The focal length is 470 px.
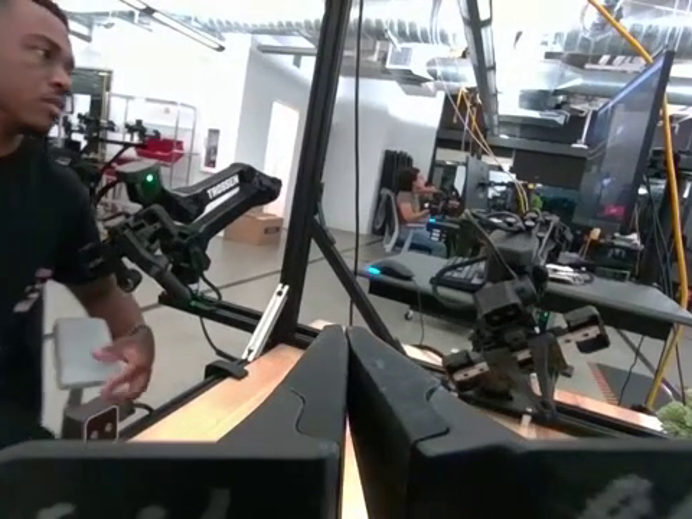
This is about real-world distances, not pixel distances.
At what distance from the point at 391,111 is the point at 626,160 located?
12.978ft

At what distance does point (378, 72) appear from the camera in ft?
15.987

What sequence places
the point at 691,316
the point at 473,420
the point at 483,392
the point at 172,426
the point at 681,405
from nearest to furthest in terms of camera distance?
the point at 473,420
the point at 172,426
the point at 681,405
the point at 483,392
the point at 691,316

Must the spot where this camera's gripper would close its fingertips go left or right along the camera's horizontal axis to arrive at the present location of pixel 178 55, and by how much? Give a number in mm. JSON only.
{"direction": "left", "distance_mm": 1753}

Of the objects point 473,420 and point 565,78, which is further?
point 565,78

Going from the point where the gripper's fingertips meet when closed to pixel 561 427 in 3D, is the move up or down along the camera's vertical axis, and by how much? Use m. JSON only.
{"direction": "down", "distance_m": 0.232}

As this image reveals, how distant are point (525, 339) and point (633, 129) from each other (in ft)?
2.922

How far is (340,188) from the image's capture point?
15.059 ft

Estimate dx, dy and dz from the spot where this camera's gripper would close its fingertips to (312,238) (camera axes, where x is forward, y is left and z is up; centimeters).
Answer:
(77.4, 6.7, 5.8)

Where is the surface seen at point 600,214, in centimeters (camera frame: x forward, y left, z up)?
(132.7, -68.4, 12.2)

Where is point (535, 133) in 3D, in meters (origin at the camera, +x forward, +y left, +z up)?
(4.918, -1.902, 1.276)

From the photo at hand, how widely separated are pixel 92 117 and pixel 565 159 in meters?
4.501

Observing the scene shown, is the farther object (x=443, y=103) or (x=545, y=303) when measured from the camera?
(x=443, y=103)

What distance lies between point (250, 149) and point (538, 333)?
496.0 centimetres

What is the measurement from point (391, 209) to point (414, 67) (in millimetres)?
1531

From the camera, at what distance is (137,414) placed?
1.679 ft

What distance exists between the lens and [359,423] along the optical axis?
0.289ft

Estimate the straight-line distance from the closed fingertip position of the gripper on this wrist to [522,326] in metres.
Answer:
0.514

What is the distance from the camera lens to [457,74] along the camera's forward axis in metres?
4.837

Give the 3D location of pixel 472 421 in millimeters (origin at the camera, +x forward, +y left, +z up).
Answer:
(65, -17, -22)

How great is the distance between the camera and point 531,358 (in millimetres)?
572

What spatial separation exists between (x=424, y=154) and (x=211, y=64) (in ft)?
8.054

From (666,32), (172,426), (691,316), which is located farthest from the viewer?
(666,32)

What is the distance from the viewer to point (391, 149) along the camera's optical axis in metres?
5.003

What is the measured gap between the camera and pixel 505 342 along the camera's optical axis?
1.918ft

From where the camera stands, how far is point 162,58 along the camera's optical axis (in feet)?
15.334

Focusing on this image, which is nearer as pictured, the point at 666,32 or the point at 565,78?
the point at 666,32
